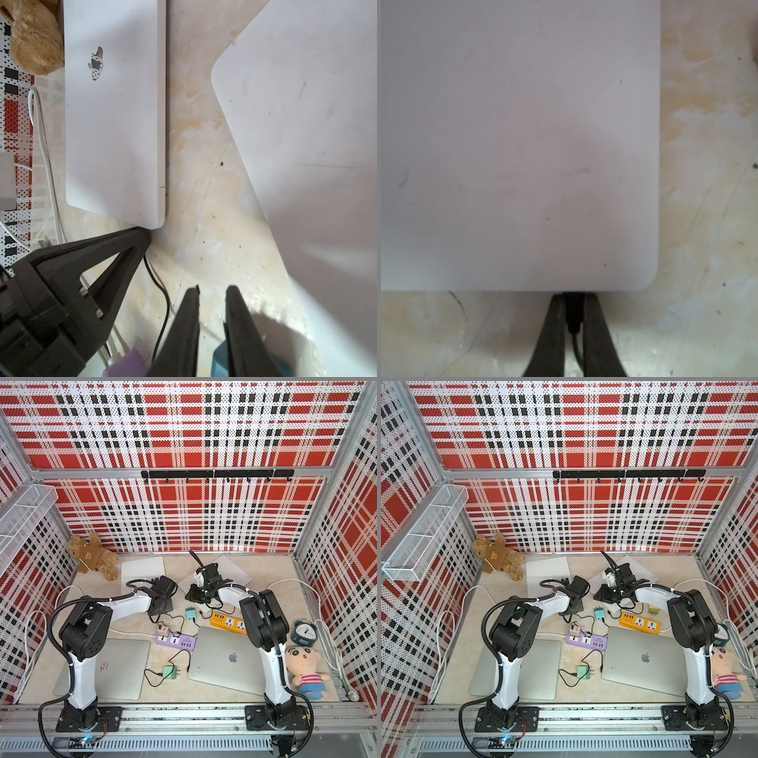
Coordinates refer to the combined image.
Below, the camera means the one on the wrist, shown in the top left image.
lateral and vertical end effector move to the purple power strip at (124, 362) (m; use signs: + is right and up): [-0.09, -0.15]
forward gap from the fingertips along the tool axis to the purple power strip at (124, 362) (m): 0.05
